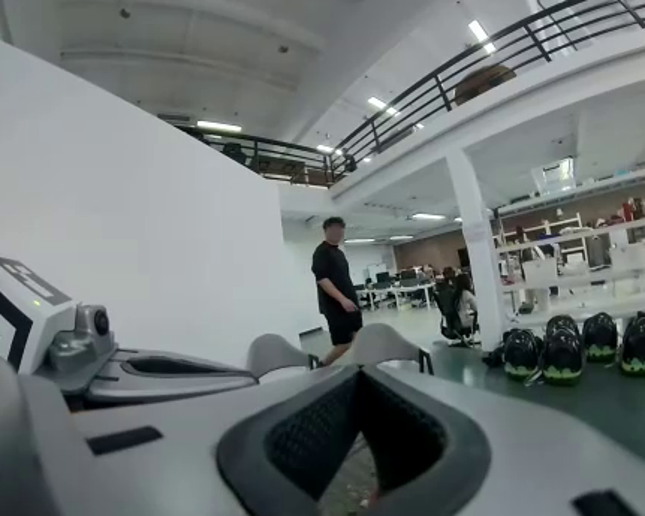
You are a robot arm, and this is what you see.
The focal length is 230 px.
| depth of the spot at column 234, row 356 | 57 inches |
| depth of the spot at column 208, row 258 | 58 inches |
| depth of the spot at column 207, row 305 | 55 inches |
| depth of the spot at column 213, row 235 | 60 inches |
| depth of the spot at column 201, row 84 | 174 inches |
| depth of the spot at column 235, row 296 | 62 inches |
